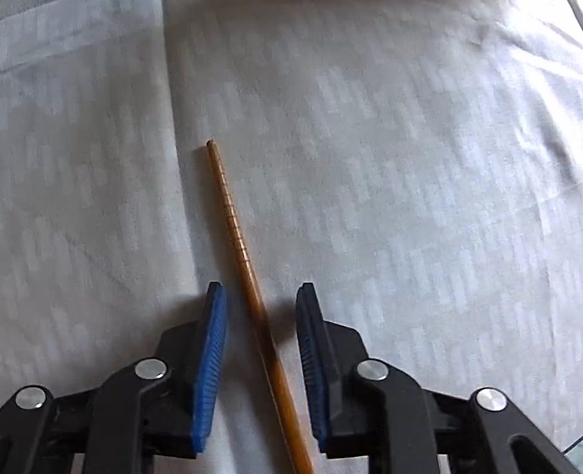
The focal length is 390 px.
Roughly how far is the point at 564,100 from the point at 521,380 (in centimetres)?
13.9

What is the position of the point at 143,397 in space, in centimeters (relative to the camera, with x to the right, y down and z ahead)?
(-2.9, 3.3, 7.0)

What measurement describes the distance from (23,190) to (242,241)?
0.09m

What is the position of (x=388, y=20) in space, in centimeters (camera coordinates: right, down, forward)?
(4.4, -9.3, 15.0)

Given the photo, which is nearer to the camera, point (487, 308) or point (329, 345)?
point (329, 345)

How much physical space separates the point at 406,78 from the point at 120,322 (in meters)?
0.14

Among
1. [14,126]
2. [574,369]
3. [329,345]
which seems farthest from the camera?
[574,369]

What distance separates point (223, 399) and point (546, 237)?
149mm

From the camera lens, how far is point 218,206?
133mm

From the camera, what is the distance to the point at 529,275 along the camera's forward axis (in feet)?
0.48

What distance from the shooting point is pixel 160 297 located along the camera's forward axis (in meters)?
0.13

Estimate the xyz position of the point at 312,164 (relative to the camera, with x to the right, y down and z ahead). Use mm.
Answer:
(8, -26, 139)

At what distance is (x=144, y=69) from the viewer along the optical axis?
134 mm

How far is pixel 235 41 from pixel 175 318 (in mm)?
107

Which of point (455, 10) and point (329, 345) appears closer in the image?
point (329, 345)

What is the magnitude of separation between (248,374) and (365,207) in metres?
0.07

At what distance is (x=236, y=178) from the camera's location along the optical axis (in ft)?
0.44

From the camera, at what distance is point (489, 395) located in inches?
2.74

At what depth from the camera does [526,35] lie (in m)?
0.16

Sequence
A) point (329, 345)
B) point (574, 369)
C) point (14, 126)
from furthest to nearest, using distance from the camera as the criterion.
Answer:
point (574, 369) → point (14, 126) → point (329, 345)

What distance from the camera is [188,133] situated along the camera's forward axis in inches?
5.28

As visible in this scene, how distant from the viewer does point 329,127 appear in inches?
5.55
